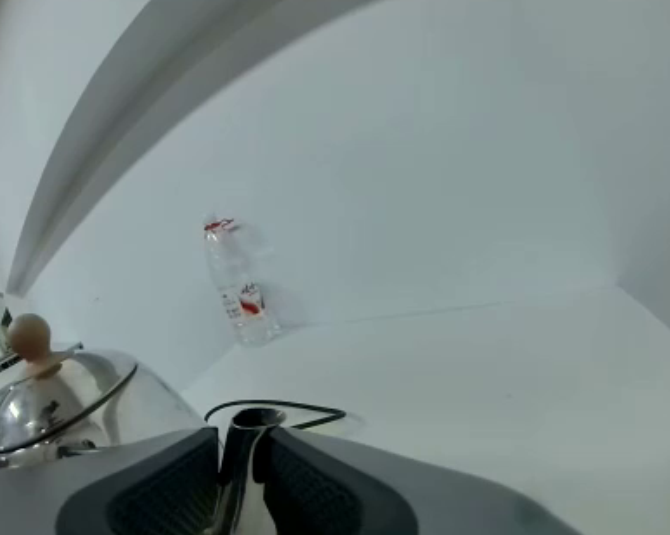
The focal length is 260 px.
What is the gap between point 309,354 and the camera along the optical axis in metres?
0.478

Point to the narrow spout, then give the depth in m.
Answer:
[239, 470], 0.080 m

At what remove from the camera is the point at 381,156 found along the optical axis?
0.451 metres

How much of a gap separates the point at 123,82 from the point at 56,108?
0.800ft

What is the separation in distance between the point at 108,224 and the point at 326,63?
0.839m

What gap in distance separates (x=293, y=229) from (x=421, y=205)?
0.242 meters

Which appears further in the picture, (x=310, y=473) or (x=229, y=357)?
(x=229, y=357)

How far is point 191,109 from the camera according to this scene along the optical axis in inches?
19.52

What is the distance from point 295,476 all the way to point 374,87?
20.15 inches

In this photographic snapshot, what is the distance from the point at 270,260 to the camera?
0.568 meters

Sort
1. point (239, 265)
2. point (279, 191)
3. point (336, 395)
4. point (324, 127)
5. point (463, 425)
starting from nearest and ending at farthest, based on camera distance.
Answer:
point (463, 425), point (336, 395), point (324, 127), point (279, 191), point (239, 265)

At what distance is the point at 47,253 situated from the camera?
93.1 centimetres

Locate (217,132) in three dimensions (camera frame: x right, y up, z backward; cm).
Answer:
(-23.4, 30.2, -50.2)

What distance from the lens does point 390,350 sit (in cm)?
43.2

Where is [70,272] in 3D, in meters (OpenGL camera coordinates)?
(-1.330, 0.018, -0.896)

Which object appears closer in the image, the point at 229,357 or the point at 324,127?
the point at 324,127

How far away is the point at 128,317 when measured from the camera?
0.823m

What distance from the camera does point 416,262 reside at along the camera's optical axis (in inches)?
19.31
